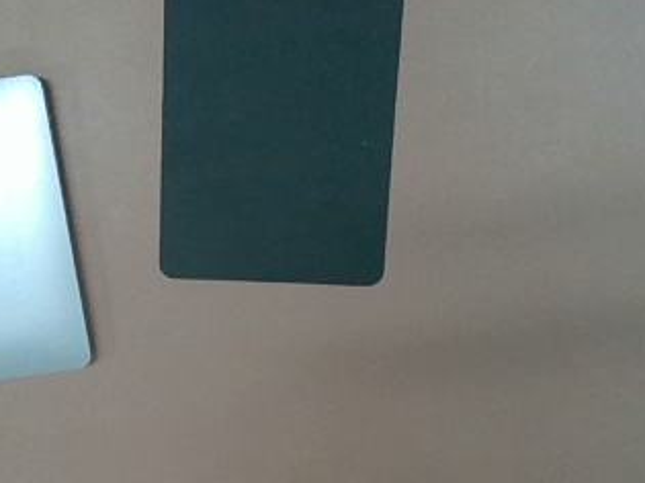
Query: What's the z-distance of the point at (164,359) from the camera in mm? Roughly is fine.
Result: ~585 mm
Query: Could you work out the distance between the point at (164,359) and the point at (289,195) in mm? Roughly is fine.
Result: ~153 mm
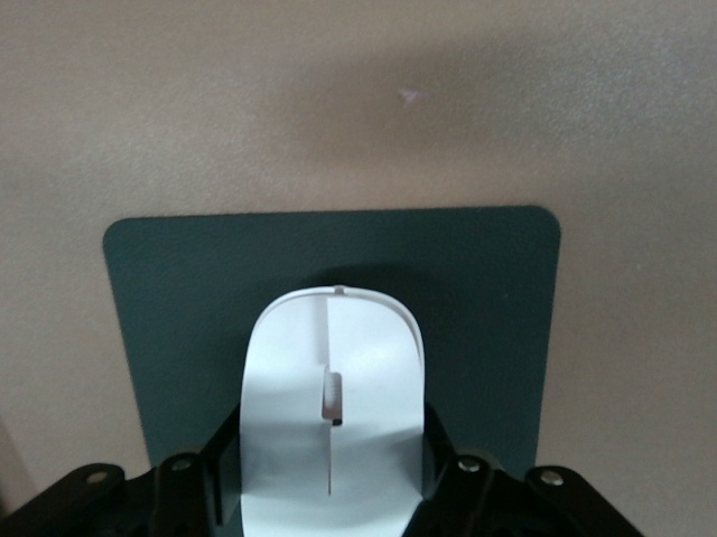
Query: What's the z-distance of the point at (273,255) from the camera in mm? Roughly is fine.
Result: ~156 mm
Query: Could you work out the distance between the point at (326,454) and the point at (546,29) in mm? Roughly is fine.
Result: ~146 mm
